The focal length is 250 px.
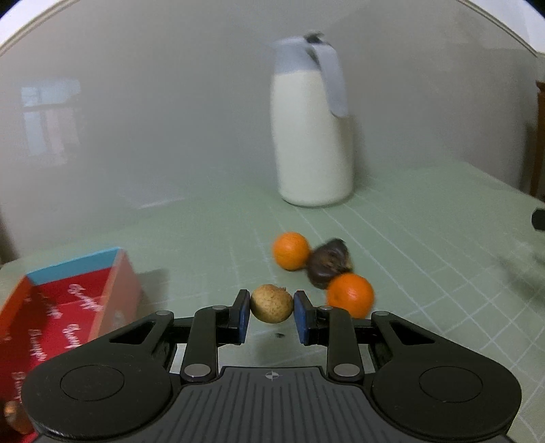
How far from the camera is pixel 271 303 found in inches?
5.21

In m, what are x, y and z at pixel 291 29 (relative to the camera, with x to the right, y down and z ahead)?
(0.036, -0.388, 0.359)

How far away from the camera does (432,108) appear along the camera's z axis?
480 mm

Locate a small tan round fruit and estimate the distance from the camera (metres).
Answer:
(271,303), 0.132 metres

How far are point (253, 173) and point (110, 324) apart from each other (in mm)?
379

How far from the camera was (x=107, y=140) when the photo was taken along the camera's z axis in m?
0.38

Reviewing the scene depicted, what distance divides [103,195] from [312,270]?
0.44 metres

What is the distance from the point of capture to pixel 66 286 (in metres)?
0.23

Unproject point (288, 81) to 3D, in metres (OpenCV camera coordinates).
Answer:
(0.022, -0.219, 0.314)

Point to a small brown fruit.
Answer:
(15, 417)

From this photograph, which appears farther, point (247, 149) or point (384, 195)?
point (247, 149)

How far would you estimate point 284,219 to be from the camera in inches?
14.75

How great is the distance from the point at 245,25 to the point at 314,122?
249 millimetres

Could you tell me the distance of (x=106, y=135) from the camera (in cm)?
37.9

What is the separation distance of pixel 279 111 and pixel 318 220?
171 millimetres

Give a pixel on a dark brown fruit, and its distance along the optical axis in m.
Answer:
(329,264), 0.233 m

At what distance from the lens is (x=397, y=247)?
0.28m

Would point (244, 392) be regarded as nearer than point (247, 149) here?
Yes

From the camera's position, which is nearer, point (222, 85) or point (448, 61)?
point (222, 85)

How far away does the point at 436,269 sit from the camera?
0.23 meters

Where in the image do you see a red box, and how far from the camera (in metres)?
(61,307), 0.234 metres
